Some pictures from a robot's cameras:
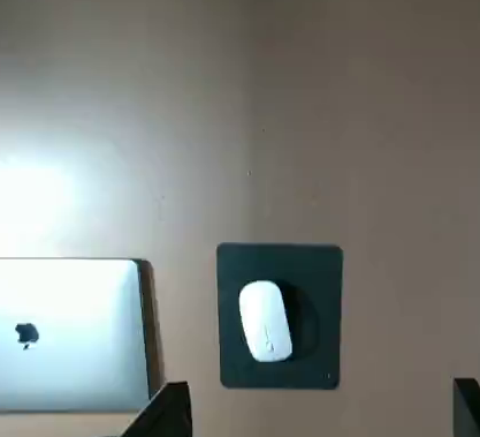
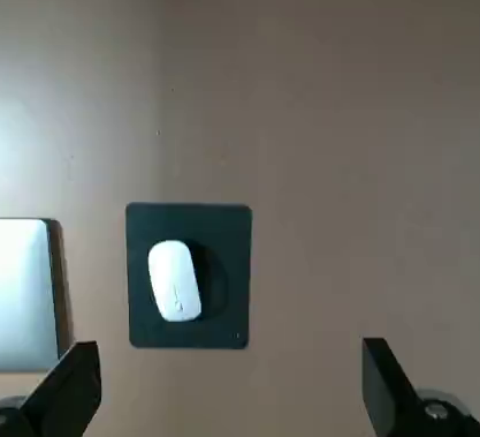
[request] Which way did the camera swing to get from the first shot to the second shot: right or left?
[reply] right
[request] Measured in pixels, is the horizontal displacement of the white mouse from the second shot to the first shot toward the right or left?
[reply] right
